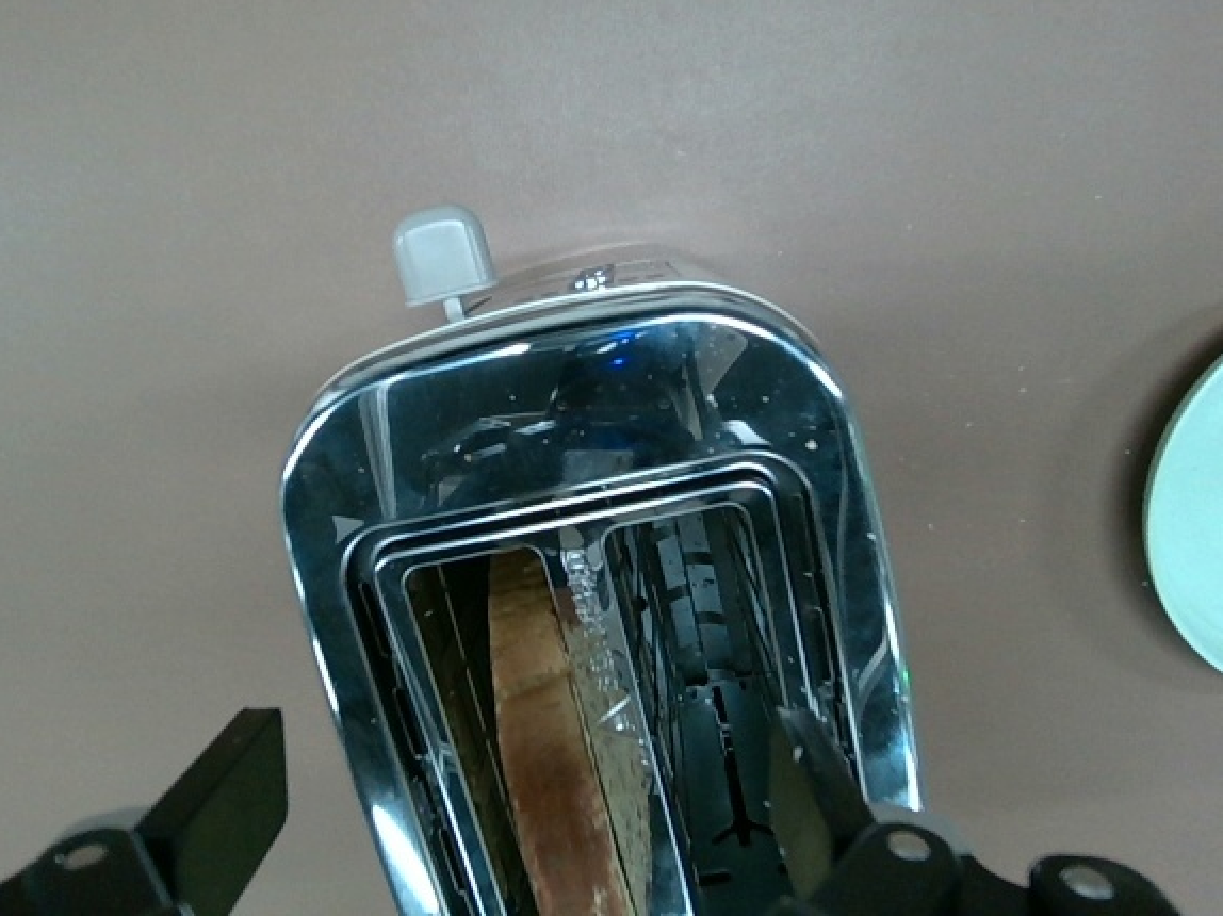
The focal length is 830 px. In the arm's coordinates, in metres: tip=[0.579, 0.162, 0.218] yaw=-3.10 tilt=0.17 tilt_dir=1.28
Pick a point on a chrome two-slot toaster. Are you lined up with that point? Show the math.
Chrome two-slot toaster: pixel (586, 537)
Spot straight below the gripper: (549, 628)
Gap right in the picture ≈ 0.009 m
Gap up in the picture ≈ 0.021 m
Picture right, in the arm's axes = (cos(yaw), sin(yaw)) = (cos(-3.10), sin(-3.10)) = (-0.999, -0.042)
Picture up, in the arm's axes = (-sin(yaw), cos(yaw)) = (0.042, -0.999)
Move = gap right × picture right + gap up × picture up = 0.009 × (-0.999, -0.042) + 0.021 × (0.042, -0.999) = (-0.008, -0.021) m
Target = tip + move = (0.579, 0.162) + (-0.008, -0.021) = (0.571, 0.141) m
Distance to move = √((-0.008)² + (-0.021)²) = 0.022 m
Lined up (within 0.02 m)? 0.022 ≥ 0.02, so no
